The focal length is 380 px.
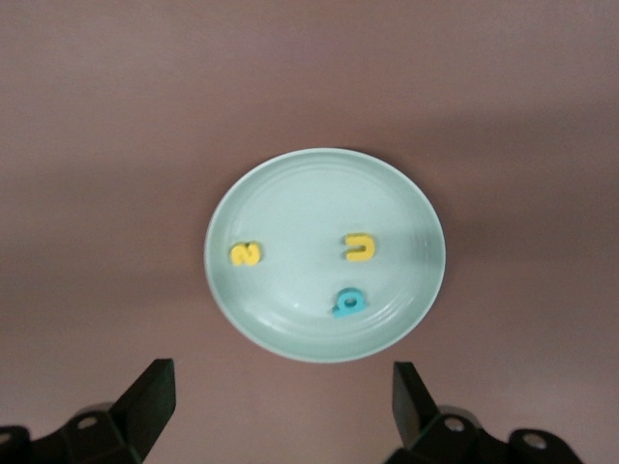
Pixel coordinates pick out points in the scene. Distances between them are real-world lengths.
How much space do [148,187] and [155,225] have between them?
3.5 cm

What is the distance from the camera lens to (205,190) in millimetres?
316

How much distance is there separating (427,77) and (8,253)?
1.314 ft

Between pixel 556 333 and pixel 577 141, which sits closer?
pixel 577 141

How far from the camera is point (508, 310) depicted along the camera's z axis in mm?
348

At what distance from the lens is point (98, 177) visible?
315mm

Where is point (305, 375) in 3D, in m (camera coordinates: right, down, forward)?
(-0.007, 0.148, 0.389)

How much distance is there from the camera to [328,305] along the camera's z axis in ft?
1.144

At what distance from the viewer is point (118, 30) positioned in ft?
0.890

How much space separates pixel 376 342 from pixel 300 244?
0.382 ft

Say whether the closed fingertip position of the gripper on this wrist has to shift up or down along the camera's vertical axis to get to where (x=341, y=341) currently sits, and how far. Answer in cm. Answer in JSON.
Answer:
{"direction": "down", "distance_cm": 4.2}

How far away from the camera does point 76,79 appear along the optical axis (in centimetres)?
28.5

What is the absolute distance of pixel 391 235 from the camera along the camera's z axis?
317mm

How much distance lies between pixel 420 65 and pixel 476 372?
0.298 metres

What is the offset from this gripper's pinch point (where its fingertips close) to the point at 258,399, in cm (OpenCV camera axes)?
(-4.7, 12.1, 24.1)

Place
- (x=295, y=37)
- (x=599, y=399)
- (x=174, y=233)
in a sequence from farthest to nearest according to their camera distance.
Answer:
(x=599, y=399), (x=174, y=233), (x=295, y=37)

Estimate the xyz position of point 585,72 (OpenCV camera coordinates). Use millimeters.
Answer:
(199, -117, 269)

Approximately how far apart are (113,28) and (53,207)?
162mm

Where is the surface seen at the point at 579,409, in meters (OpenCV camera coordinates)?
(0.282, 0.185, 0.390)

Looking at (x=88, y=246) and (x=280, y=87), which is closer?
(x=280, y=87)

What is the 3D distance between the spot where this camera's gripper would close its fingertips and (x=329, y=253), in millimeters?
171

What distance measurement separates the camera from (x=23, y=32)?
274 millimetres

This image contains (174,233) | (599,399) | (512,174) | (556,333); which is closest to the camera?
(512,174)

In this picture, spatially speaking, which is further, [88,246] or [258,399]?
[258,399]

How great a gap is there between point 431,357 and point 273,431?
0.655 ft

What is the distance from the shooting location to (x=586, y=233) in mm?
316

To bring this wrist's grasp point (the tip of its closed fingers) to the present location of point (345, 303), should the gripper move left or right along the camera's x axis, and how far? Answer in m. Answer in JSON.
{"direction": "right", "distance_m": 0.042}
